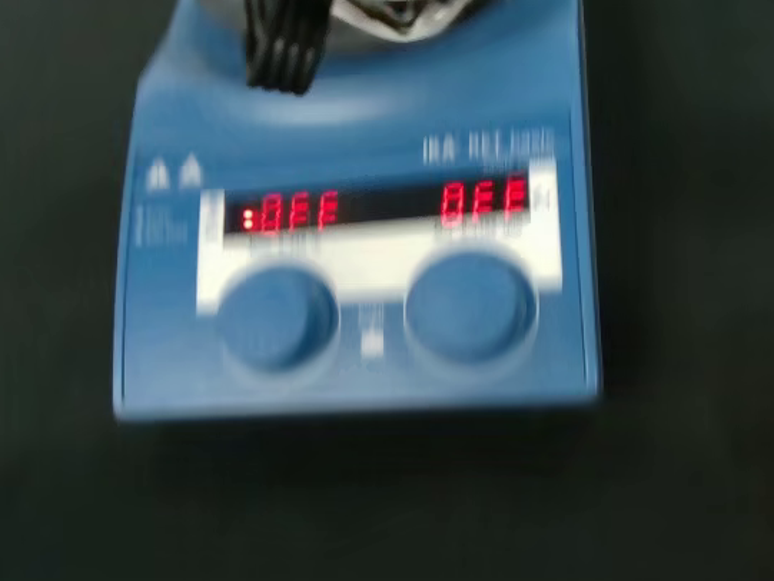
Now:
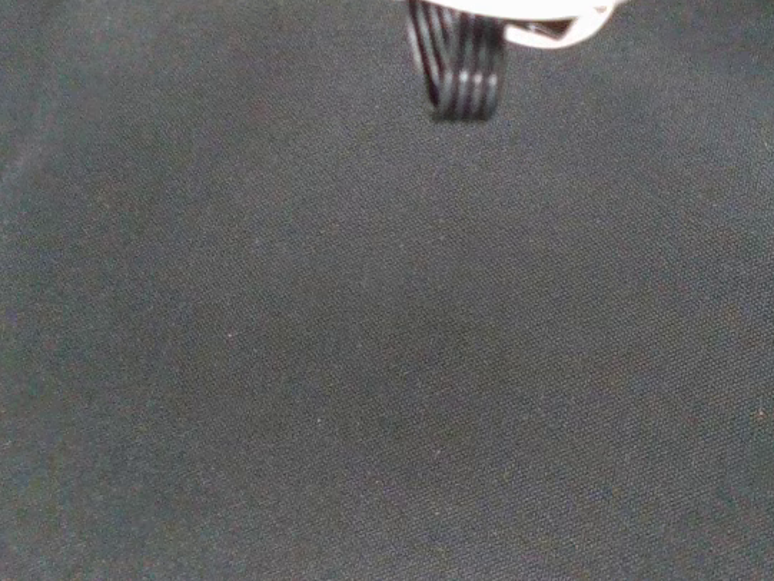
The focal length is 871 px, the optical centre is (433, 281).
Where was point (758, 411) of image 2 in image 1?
out of view
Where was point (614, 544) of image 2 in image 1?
out of view
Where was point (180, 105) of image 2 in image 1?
out of view
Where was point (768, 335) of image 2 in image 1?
out of view
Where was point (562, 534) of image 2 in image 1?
out of view
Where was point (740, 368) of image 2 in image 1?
out of view
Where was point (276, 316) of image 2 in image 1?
out of view
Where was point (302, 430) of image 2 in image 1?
out of view
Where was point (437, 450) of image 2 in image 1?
out of view
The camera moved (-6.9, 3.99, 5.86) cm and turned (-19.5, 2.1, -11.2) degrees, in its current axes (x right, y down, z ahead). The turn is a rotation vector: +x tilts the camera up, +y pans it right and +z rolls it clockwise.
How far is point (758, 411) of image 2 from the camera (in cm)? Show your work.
Same point in image 1: out of view, so can't triangulate
Depth ≈ 19.5 cm
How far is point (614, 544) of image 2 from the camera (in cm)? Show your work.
Same point in image 1: out of view, so can't triangulate
Depth ≈ 19.0 cm
